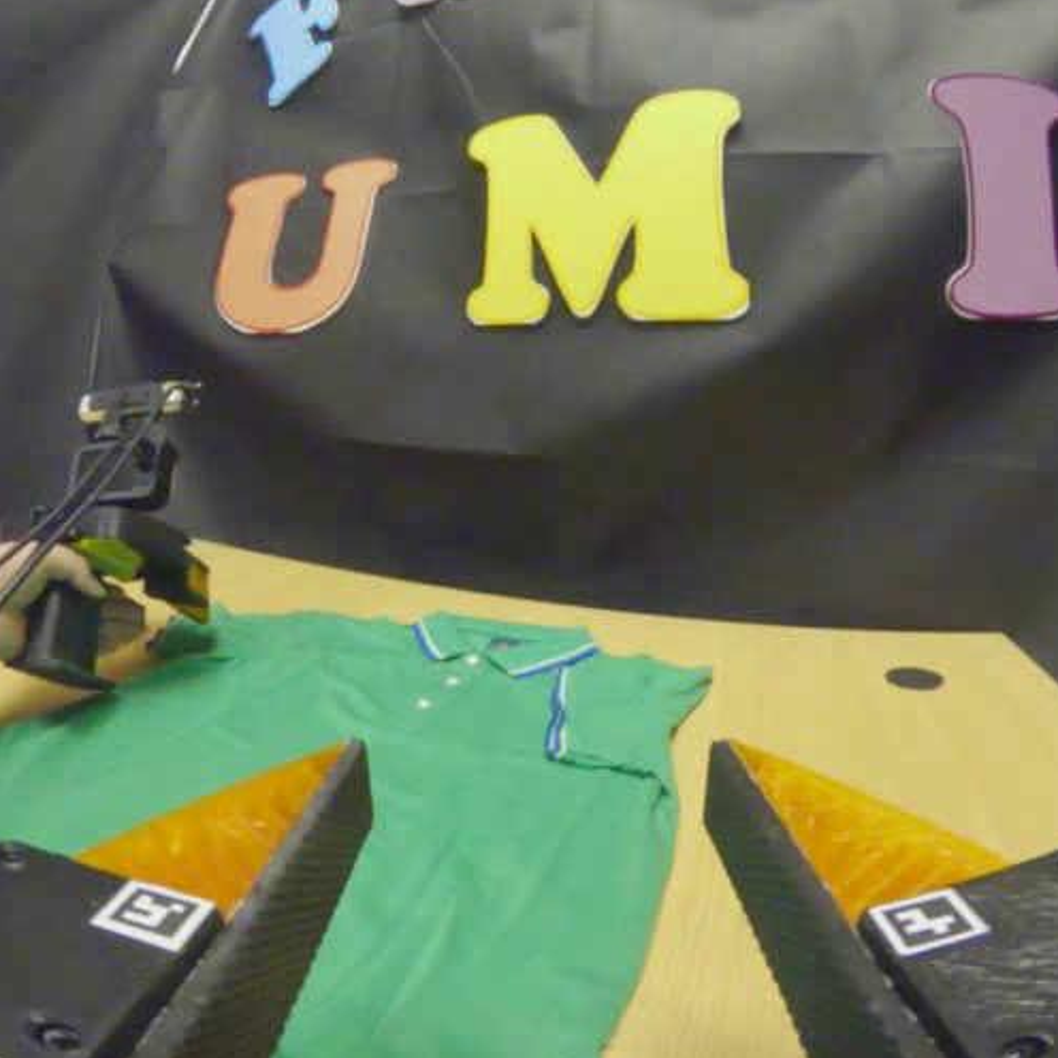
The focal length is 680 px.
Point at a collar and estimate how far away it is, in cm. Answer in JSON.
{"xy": [451, 636], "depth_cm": 60.7}
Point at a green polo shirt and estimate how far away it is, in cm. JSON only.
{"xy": [481, 963], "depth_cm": 22.0}
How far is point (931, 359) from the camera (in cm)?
61.0
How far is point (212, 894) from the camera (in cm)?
7.2
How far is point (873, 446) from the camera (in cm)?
65.4
